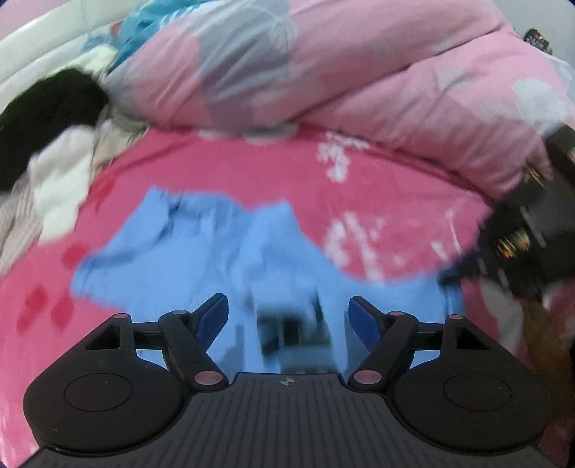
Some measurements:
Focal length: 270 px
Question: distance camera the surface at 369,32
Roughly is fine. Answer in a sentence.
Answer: The scene depth at the surface at 369,32 is 271 mm.

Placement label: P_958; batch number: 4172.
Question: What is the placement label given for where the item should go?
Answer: The placement label is P_958.

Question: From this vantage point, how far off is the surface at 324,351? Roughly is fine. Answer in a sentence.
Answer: The z-distance from the camera to the surface at 324,351 is 224 mm.

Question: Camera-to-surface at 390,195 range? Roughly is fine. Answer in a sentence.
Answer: The surface at 390,195 has a depth from the camera of 348 mm.

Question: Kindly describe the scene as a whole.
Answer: A light blue garment is spread on a pink patterned sheet, with a bunched pink and grey quilt behind it. Dark and pale fabrics lie at the left, and another black device reaches in from the right. The two black fingers of the gripper holding the camera appear in the foreground.

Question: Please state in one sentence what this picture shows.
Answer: A black gripper is positioned over a light blue garment lying on a pink patterned sheet.

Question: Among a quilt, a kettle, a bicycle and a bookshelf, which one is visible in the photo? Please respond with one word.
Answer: Quilt

